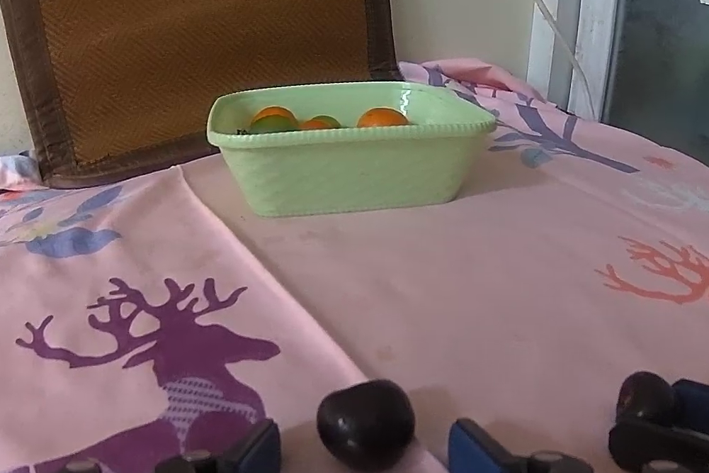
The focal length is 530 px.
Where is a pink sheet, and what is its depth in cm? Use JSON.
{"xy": [125, 325], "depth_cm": 21.1}
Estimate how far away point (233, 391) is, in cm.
18.0
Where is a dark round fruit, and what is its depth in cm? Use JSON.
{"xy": [365, 424], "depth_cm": 14.6}
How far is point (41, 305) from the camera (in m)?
0.22
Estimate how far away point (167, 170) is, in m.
0.37
